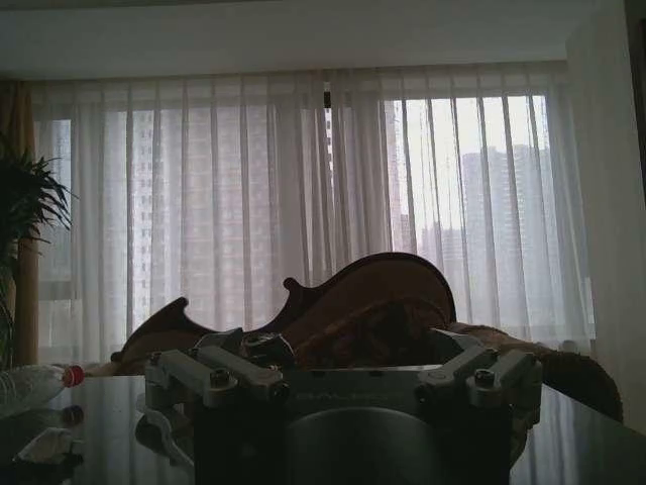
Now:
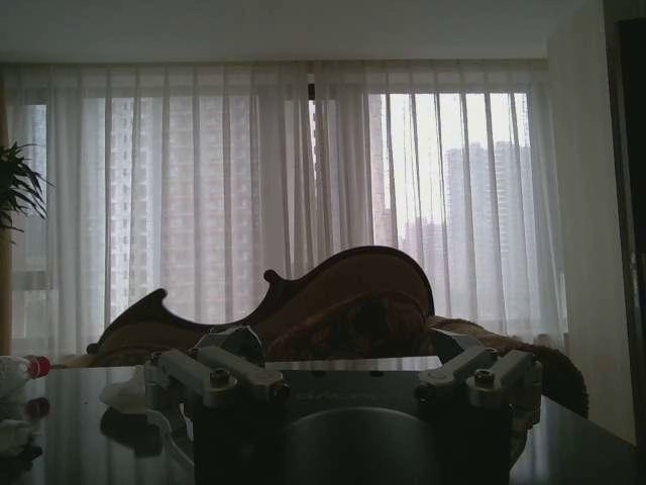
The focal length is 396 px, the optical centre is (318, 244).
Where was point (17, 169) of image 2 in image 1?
[44, 182]
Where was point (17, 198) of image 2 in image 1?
[44, 210]
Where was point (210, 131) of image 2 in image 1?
[227, 141]
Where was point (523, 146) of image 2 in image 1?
[542, 148]
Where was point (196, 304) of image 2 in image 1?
[215, 312]
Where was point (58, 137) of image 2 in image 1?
[81, 151]
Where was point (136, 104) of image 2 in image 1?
[156, 116]
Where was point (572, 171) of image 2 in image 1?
[596, 173]
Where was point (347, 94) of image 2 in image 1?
[363, 101]
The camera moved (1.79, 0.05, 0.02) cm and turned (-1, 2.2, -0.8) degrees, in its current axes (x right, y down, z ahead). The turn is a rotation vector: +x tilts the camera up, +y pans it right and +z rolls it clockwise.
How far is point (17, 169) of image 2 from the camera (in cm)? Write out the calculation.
Same point in image 1: (44, 182)
Lens distortion: small
Without the rotation = (44, 182) rotated by (1, -2.2, 0.8) degrees = (21, 169)
Shift in x = 21 − 17 = 4 px, too small to triangulate
Depth by eye ≈ 189.8 cm
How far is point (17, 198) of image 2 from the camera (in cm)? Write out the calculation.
Same point in image 1: (44, 210)
Lens distortion: small
Without the rotation = (44, 210) rotated by (1, -2.2, 0.8) degrees = (21, 198)
Shift in x = 21 − 17 = 4 px, too small to triangulate
Depth by eye ≈ 206.8 cm
